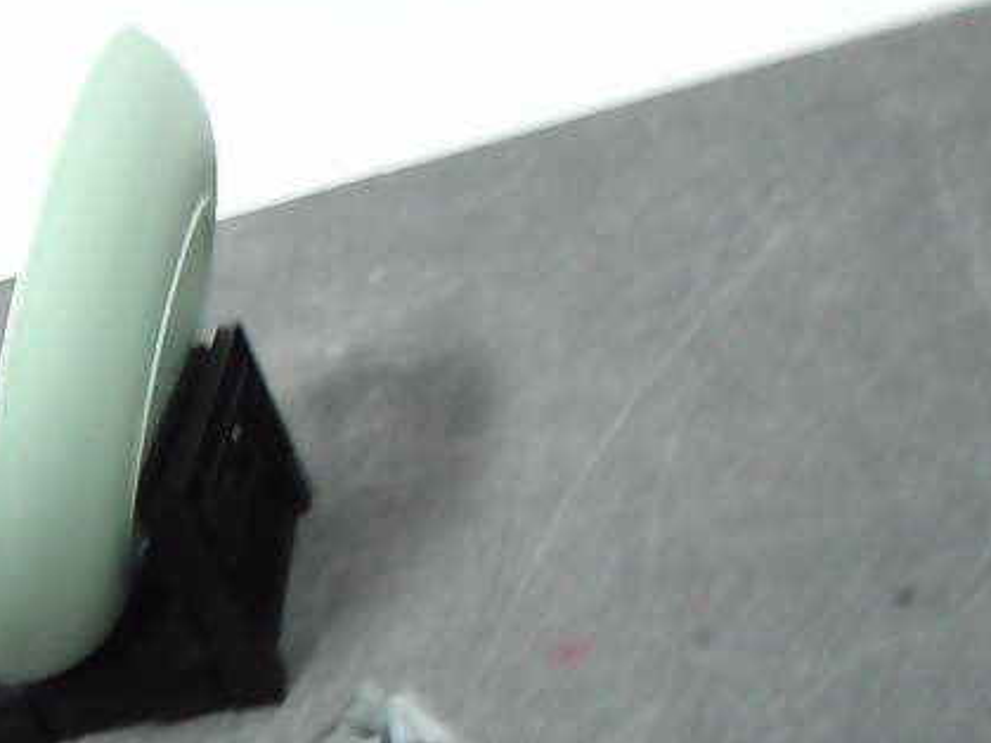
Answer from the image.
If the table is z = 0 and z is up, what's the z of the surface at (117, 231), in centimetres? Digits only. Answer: 14.9
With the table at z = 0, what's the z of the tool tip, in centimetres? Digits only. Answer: 12.0
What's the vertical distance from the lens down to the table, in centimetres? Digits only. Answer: 21.3
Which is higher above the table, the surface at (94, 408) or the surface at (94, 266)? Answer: surface at (94, 266)
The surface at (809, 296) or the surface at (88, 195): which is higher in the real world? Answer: surface at (88, 195)
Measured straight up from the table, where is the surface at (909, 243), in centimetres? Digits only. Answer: 0.0
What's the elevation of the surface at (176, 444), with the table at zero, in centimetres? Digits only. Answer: 8.2
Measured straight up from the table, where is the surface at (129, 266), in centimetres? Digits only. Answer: 14.1
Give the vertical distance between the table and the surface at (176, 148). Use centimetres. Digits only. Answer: 15.4
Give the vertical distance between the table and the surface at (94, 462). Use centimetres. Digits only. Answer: 10.7
